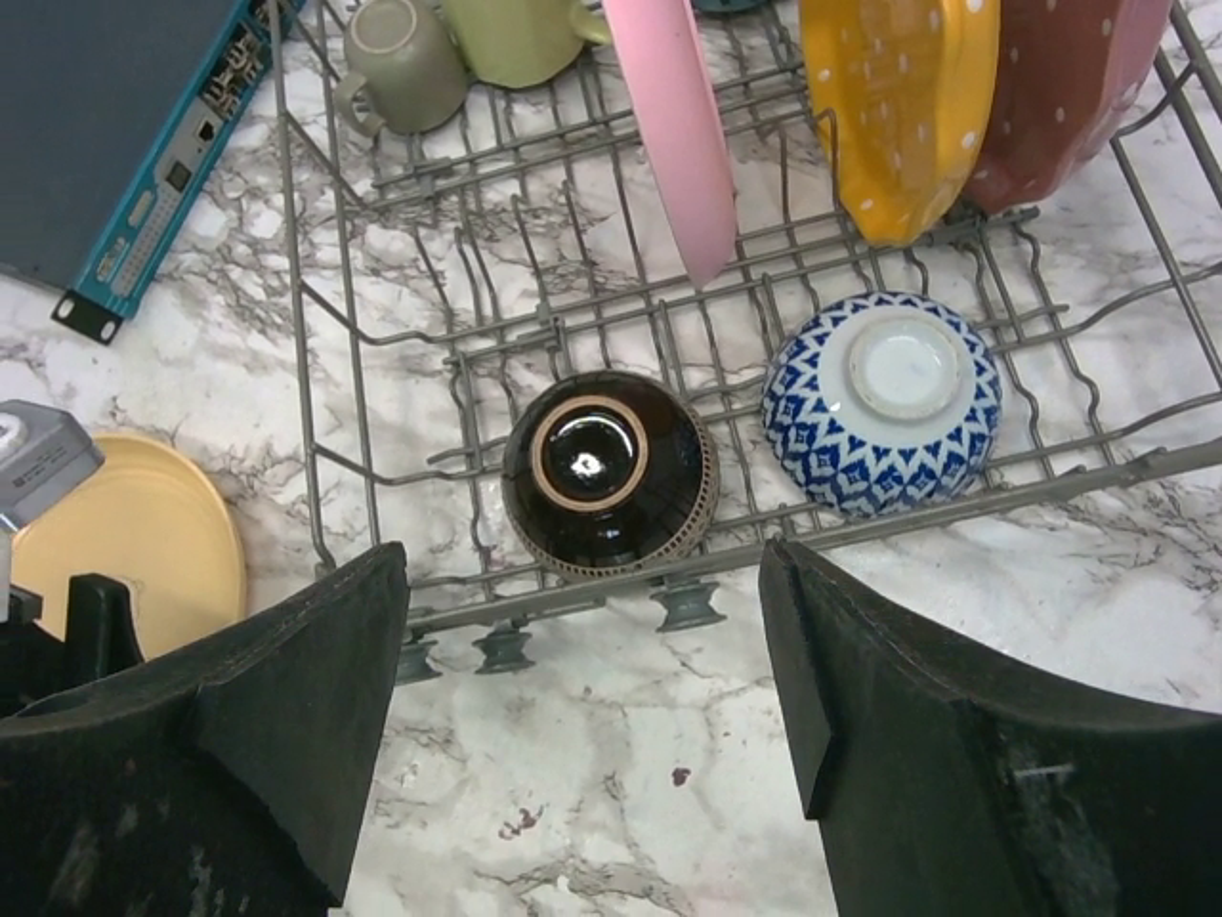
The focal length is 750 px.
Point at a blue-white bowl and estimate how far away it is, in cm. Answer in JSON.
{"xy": [884, 390], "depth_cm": 32.9}
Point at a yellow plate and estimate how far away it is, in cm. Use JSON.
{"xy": [902, 67], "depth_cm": 32.7}
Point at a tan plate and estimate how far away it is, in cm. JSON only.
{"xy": [146, 524], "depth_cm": 44.1}
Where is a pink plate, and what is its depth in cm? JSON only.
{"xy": [659, 52], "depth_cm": 26.0}
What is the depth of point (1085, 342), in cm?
38.3
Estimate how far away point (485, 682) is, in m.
0.388
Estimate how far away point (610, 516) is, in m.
0.333
